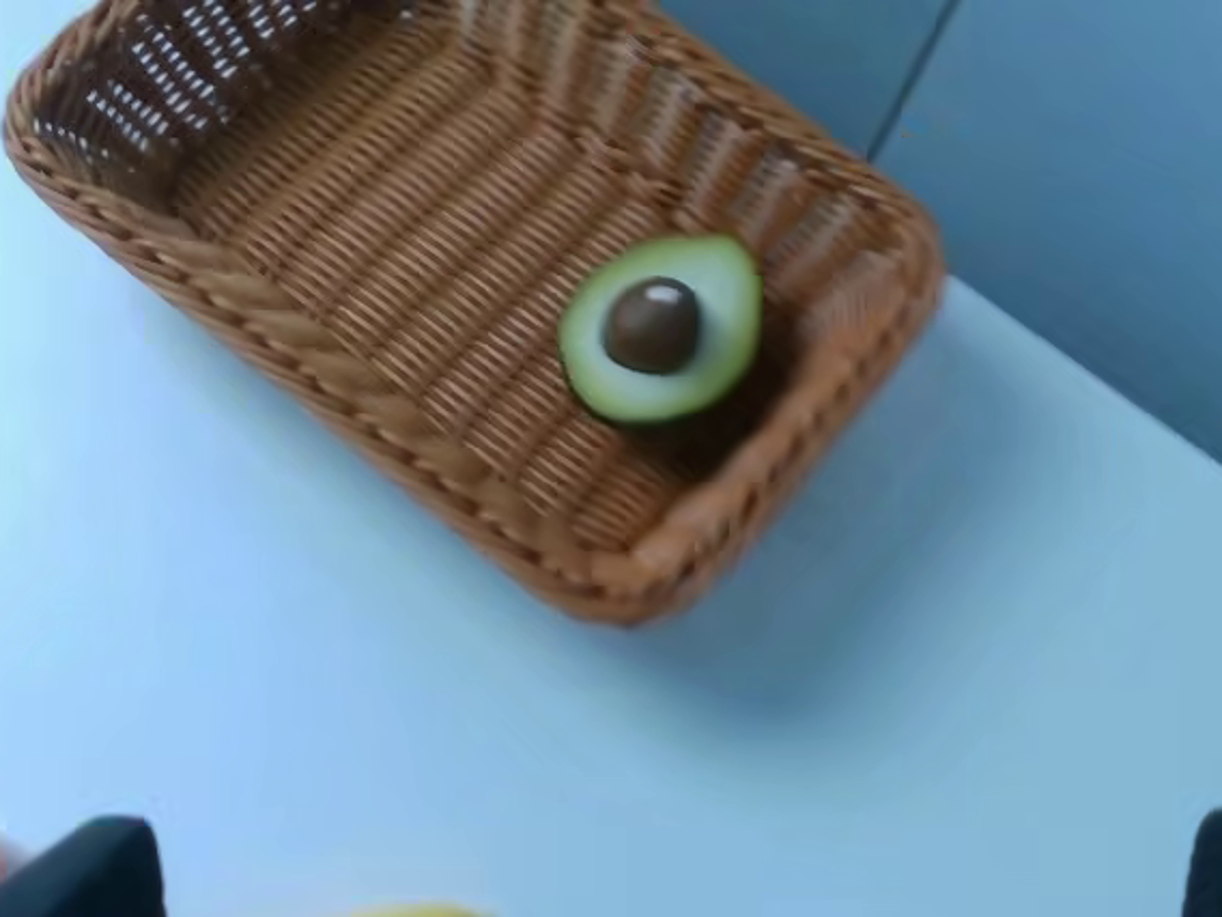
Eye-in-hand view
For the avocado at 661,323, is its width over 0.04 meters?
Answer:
yep
